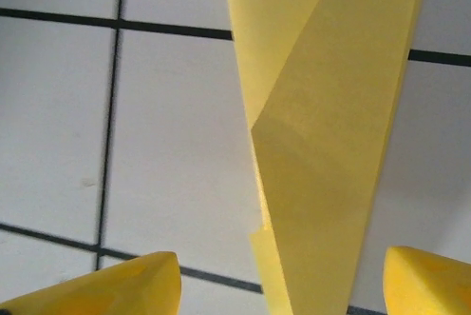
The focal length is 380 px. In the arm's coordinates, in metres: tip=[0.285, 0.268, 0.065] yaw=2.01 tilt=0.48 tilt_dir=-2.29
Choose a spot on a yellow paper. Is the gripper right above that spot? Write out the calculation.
Yellow paper: pixel (323, 12)
Where the gripper would land: (301, 226)
Error right in the picture ≈ 0.008 m
Error up in the picture ≈ 0.075 m
Picture right, in the arm's axes = (cos(yaw), sin(yaw)) = (cos(2.01), sin(2.01)) = (-0.425, 0.905)
Picture up, in the arm's axes = (-sin(yaw), cos(yaw)) = (-0.905, -0.425)
Move = error right * picture right + error up * picture up = 0.008 * (-0.425, 0.905) + 0.075 * (-0.905, -0.425) = (-0.071, -0.025) m
New position = tip + move = (0.285, 0.268) + (-0.071, -0.025) = (0.214, 0.243) m
Length of the move = sqrt((-0.071)^2 + (-0.025)^2) = 0.075 m
Lined up (within 0.02 m)? 0.075 >= 0.02, so no
